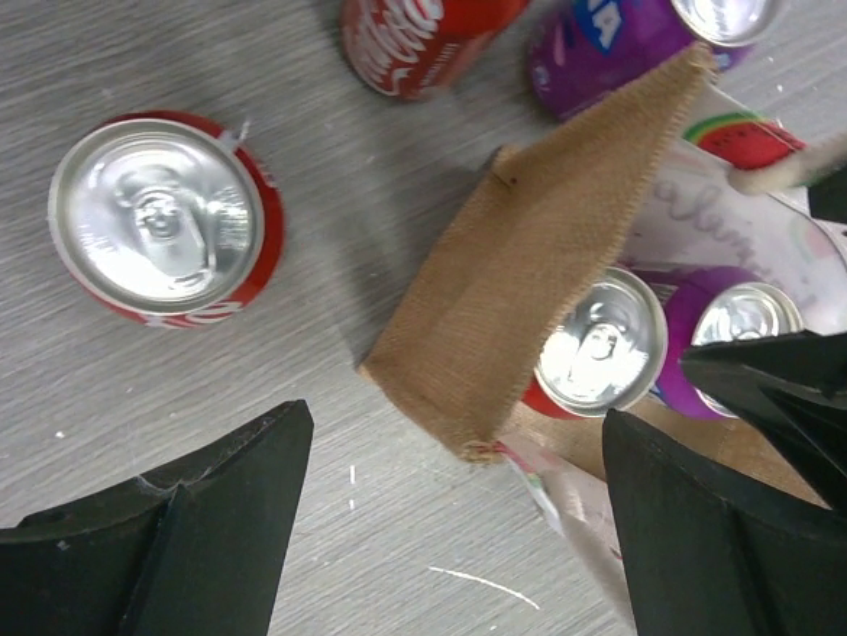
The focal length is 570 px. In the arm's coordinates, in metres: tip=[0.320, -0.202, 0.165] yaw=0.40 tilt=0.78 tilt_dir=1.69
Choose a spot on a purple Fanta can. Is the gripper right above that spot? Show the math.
Purple Fanta can: at (594, 47)
Spot straight below the gripper: (382, 345)
Gap right in the image ≈ 0.078 m
Gap up in the image ≈ 0.128 m
Image right, in the arm's axes = (cos(yaw), sin(yaw)) = (cos(0.40), sin(0.40)) = (0.921, 0.389)
Image up, in the arm's axes = (-sin(yaw), cos(yaw)) = (-0.389, 0.921)
Move = gap right × image right + gap up × image up = 0.078 × (0.921, 0.389) + 0.128 × (-0.389, 0.921) = (0.022, 0.148) m
New position = tip + move = (0.320, -0.202) + (0.022, 0.148) = (0.342, -0.054) m
Length of the move = √(0.022² + 0.148²) = 0.150 m
Lined up (within 0.02 m)? 0.150 ≥ 0.02, so no
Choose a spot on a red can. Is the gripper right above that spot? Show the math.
Red can: at (407, 47)
Spot straight below the gripper: (382, 345)
Gap right in the image ≈ 0.001 m
Gap up in the image ≈ 0.119 m
Image right, in the arm's axes = (cos(yaw), sin(yaw)) = (cos(0.40), sin(0.40)) = (0.921, 0.389)
Image up, in the arm's axes = (-sin(yaw), cos(yaw)) = (-0.389, 0.921)
Move = gap right × image right + gap up × image up = 0.001 × (0.921, 0.389) + 0.119 × (-0.389, 0.921) = (-0.045, 0.110) m
New position = tip + move = (0.320, -0.202) + (-0.045, 0.110) = (0.275, -0.092) m
Length of the move = √((-0.045)² + 0.110²) = 0.119 m
Lined up (within 0.02 m)? 0.119 ≥ 0.02, so no
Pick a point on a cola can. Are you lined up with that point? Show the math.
Cola can: at (165, 216)
Spot straight below the gripper: (382, 345)
Gap right in the image ≈ -0.074 m
Gap up in the image ≈ 0.052 m
Image right, in the arm's axes = (cos(yaw), sin(yaw)) = (cos(0.40), sin(0.40)) = (0.921, 0.389)
Image up, in the arm's axes = (-sin(yaw), cos(yaw)) = (-0.389, 0.921)
Move = gap right × image right + gap up × image up = -0.074 × (0.921, 0.389) + 0.052 × (-0.389, 0.921) = (-0.088, 0.019) m
New position = tip + move = (0.320, -0.202) + (-0.088, 0.019) = (0.232, -0.183) m
Length of the move = √((-0.088)² + 0.019²) = 0.090 m
Lined up (within 0.02 m)? 0.090 ≥ 0.02, so no
